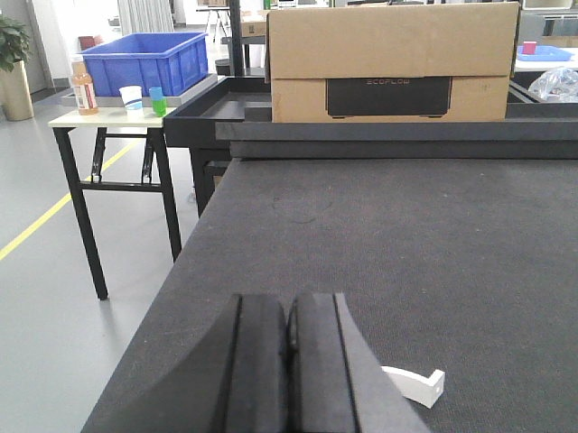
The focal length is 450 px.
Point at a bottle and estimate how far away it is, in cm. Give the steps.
Location: (83, 86)
Endpoints: (77, 55), (88, 114)
Size in pixels = √((88 − 77)² + (114 − 55)²) = 60 px
Real size ≈ 20.1 cm
Distance from the camera = focal length × real size / size in pixels = 450 × 20.1 / 60 = 150.8 cm
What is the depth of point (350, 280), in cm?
56.8
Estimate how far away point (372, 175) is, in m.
0.871
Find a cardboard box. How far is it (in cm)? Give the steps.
Location: (412, 62)
Endpoints: (267, 64), (512, 61)
Size in pixels = √((512 − 267)² + (64 − 61)²) = 245 px
Real size ≈ 47.3 cm
Distance from the camera = focal length × real size / size in pixels = 450 × 47.3 / 245 = 86.9 cm
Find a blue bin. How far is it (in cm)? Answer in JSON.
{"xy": [169, 60], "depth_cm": 161.4}
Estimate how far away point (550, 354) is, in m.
0.441
